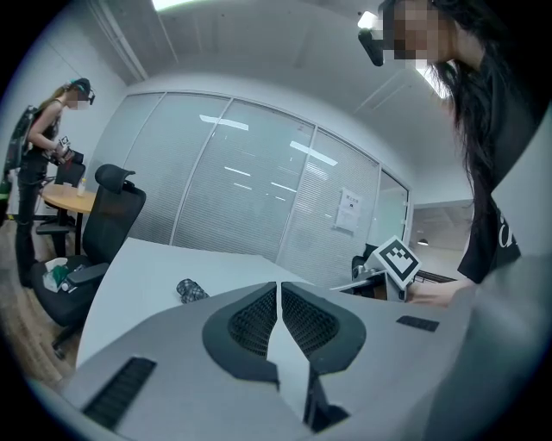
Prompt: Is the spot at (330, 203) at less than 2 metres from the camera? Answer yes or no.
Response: yes

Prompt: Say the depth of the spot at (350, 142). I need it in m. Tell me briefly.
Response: About 1.45 metres.

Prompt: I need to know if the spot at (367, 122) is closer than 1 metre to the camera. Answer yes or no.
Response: no

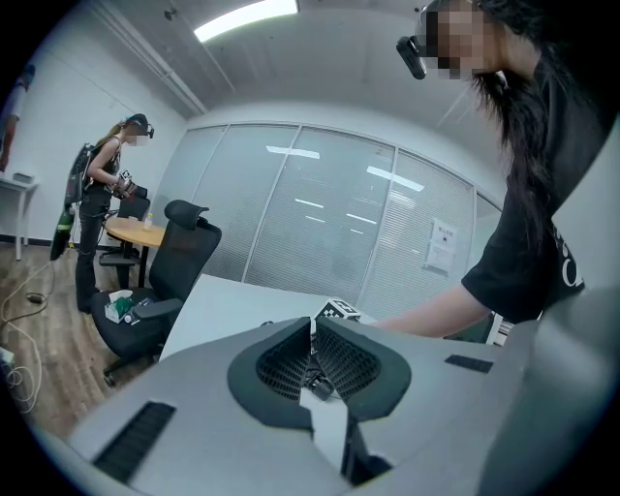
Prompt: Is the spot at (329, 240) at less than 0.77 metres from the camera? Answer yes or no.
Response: no

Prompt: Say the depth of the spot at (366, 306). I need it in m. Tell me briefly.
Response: About 1.20 metres.

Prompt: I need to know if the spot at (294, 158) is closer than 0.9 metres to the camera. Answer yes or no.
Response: no

